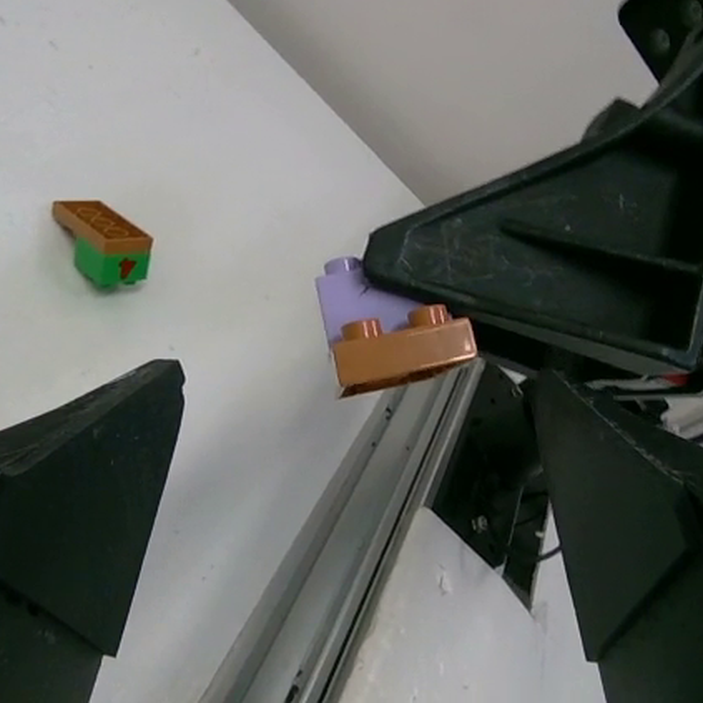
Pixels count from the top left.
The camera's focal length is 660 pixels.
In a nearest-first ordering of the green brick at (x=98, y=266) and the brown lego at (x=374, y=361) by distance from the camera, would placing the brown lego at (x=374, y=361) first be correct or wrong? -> Correct.
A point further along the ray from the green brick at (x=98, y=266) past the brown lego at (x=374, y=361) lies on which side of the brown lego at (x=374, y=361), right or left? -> Right.
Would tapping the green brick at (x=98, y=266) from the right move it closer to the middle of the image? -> No.
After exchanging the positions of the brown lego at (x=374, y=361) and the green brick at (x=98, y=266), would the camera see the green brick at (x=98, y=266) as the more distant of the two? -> No.
